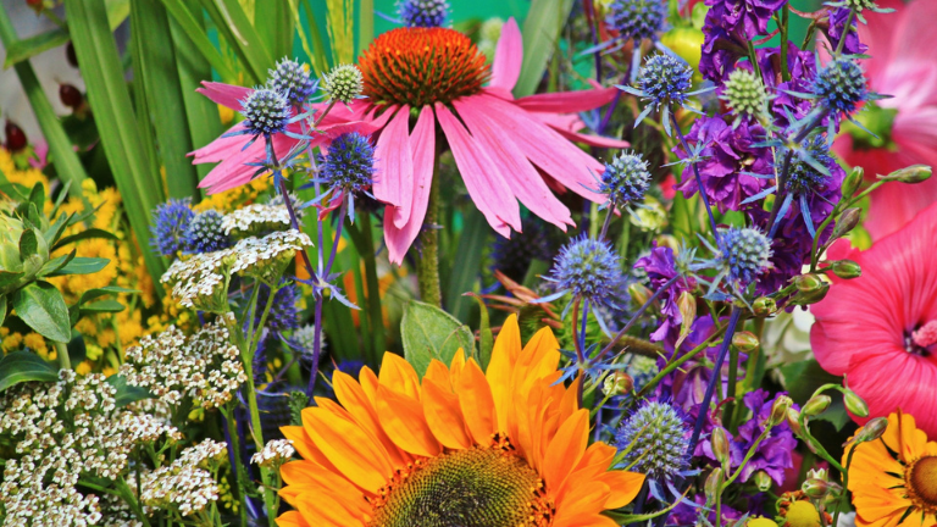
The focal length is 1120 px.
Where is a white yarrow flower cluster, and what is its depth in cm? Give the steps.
Position in the image: (187, 366)
Edge pixels: (121, 366), (243, 367)
Size in pixels = √((243 − 121)² + (367 − 366)²) = 122 px
Physical size ≈ 3.0 cm
Distance from the camera = focal length × physical size / size in pixels = 1120 × 3.0 / 122 = 27.5 cm
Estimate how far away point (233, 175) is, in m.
0.301
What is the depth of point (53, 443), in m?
0.271
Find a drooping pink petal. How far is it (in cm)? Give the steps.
Position in the image: (420, 189)
Edge pixels: (397, 262), (432, 109)
Size in pixels = √((432 − 397)² + (262 − 109)²) = 157 px
Physical size ≈ 4.1 cm
Distance from the camera = focal length × physical size / size in pixels = 1120 × 4.1 / 157 = 29.2 cm
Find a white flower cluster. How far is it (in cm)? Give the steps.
Position in the image: (236, 259)
Edge pixels: (172, 292), (308, 238)
Size in pixels = √((308 − 172)² + (292 − 238)²) = 146 px
Physical size ≈ 3.4 cm
Distance from the camera = focal length × physical size / size in pixels = 1120 × 3.4 / 146 = 26.1 cm
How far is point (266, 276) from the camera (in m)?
0.266
